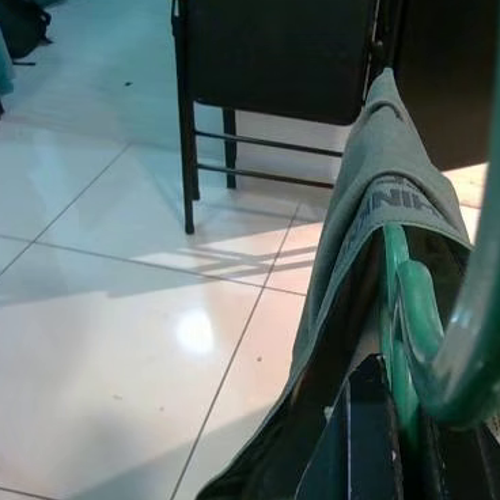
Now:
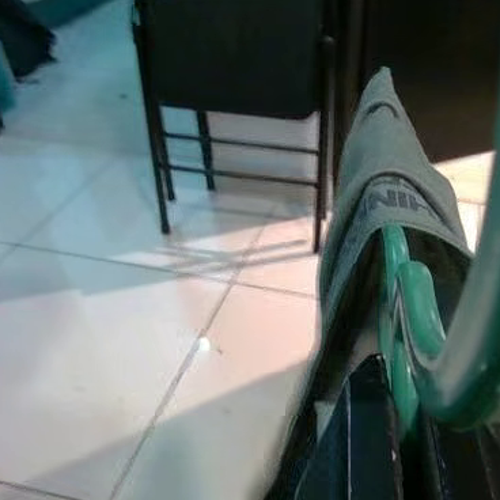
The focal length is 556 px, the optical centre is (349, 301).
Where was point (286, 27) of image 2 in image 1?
[336, 30]
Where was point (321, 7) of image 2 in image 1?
[375, 11]
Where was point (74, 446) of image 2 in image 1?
[118, 459]
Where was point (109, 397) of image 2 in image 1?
[150, 407]
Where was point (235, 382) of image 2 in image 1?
[279, 392]
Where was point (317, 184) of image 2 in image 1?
hidden
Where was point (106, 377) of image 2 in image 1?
[144, 385]
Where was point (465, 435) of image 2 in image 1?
on the gripper
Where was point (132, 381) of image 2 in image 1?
[172, 390]
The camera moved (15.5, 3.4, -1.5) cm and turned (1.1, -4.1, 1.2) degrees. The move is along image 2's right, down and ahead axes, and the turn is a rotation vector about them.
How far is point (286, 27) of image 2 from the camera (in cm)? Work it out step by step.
In image 1: (336, 30)
Lens distortion: small
With the camera's turn undone = (336, 30) rotated by (-1.1, 4.1, -1.2) degrees = (370, 43)
Parallax in x = 370 - 286 = 84 px
Pixels from centre = 370 - 349 = 21 px
Depth = (focal length · move right - pixels from centre · move ahead) / parallax = (556 · 15.5 - 21 · (-1.5)) / 84 = (8618 - (-31.5)) / 84 = 8649.5 / 84 = 103.0 cm
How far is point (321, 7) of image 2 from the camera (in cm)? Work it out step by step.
In image 1: (375, 11)
Lens distortion: small
With the camera's turn undone = (375, 11) rotated by (-1.1, 4.1, -1.2) degrees = (409, 22)
Parallax in x = 409 - 321 = 88 px
Pixels from centre = 409 - 349 = 60 px
Depth = (focal length · move right - pixels from centre · move ahead) / parallax = (556 · 15.5 - 60 · (-1.5)) / 88 = (8618 - (-90)) / 88 = 8708 / 88 = 99.0 cm
